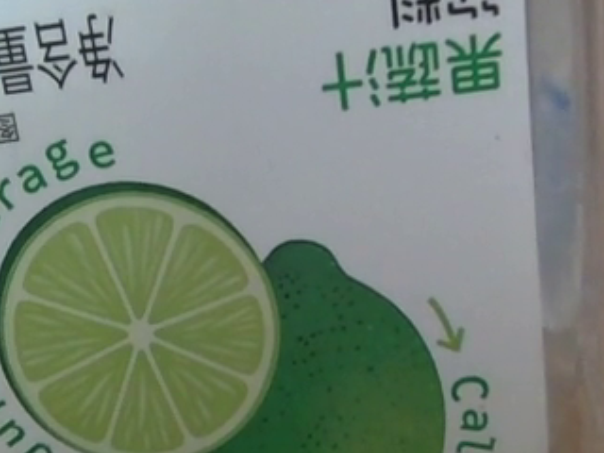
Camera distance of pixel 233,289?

6.3 centimetres.

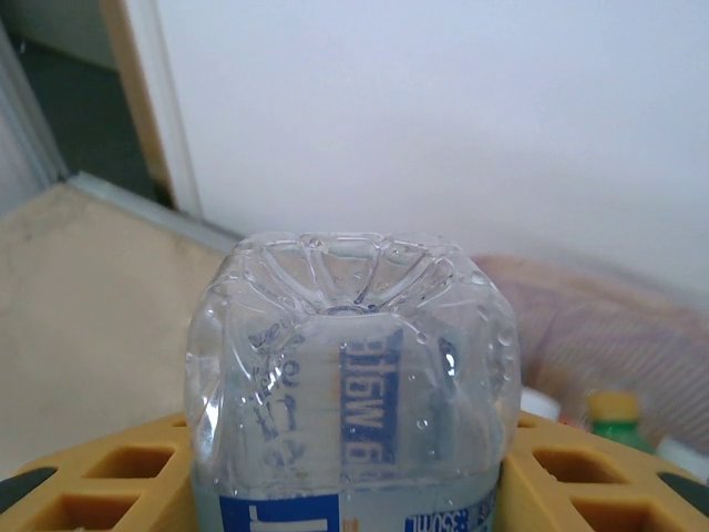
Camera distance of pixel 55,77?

292.5 centimetres.

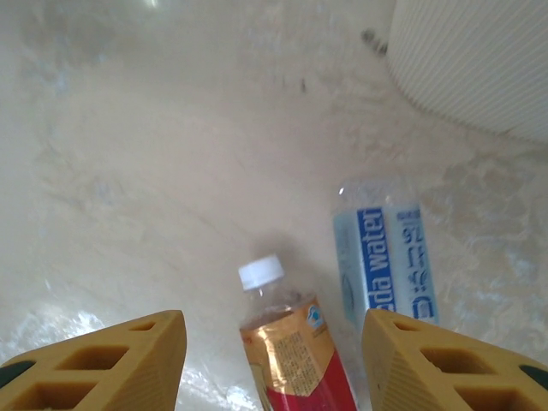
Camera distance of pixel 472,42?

18.4 centimetres.

